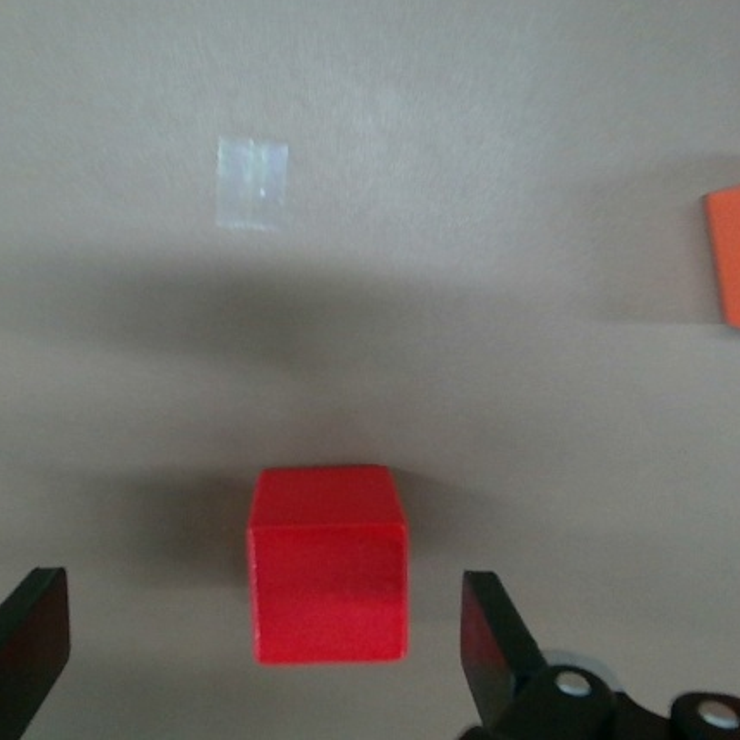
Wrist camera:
What's the actual width across the red cube near x=328, y=564? Tell me briefly.
4.8 centimeters or so.
